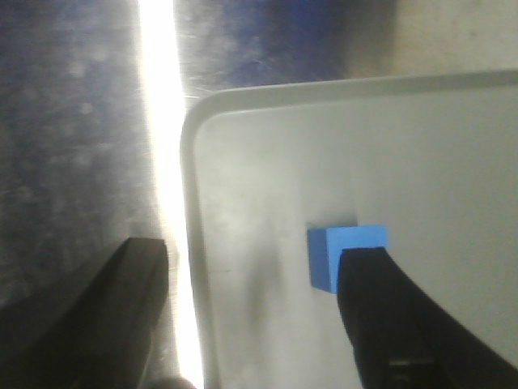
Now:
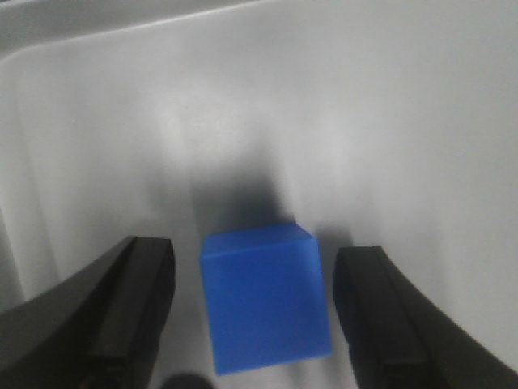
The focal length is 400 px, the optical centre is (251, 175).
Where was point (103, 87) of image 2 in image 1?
[262, 137]
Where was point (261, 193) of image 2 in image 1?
[346, 206]
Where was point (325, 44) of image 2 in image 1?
[386, 128]
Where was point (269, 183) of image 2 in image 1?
[351, 201]
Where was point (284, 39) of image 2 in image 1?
[363, 123]
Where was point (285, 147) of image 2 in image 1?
[361, 181]
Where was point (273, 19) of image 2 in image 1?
[358, 112]
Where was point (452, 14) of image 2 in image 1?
[452, 122]
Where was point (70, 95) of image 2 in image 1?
[244, 139]
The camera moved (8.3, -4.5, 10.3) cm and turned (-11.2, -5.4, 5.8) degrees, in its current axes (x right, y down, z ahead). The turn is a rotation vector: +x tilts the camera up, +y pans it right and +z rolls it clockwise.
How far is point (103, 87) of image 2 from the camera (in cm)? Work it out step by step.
In image 1: (262, 137)
Lens distortion: small
With the camera's turn undone = (262, 137) rotated by (11.2, 5.4, -5.8) degrees = (293, 52)
Parallax in x = 293 - 103 = 190 px
Pixels from centre = 293 - 251 = 42 px
Depth = (focal length * move right - pixels from centre * move ahead) / parallax = (400 * 8.3 - 42 * 10.3) / 190 = (3320 - 432.6) / 190 = 2887.4 / 190 = 15.2 cm
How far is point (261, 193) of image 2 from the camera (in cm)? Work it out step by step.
In image 1: (346, 206)
Lens distortion: small
With the camera's turn undone = (346, 206) rotated by (11.2, 5.4, -5.8) degrees = (386, 115)
Parallax in x = 386 - 261 = 125 px
Pixels from centre = 386 - 251 = 135 px
Depth = (focal length * move right - pixels from centre * move ahead) / parallax = (400 * 8.3 - 135 * 10.3) / 125 = (3320 - 1390.5) / 125 = 1929.5 / 125 = 15.4 cm
